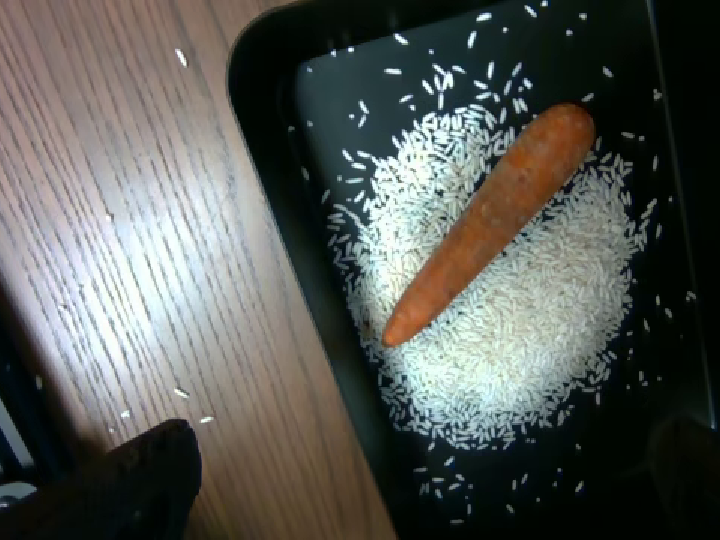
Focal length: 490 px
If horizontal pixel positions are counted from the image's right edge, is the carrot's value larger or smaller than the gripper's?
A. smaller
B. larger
A.
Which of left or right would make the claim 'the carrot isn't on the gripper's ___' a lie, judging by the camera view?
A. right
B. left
A.
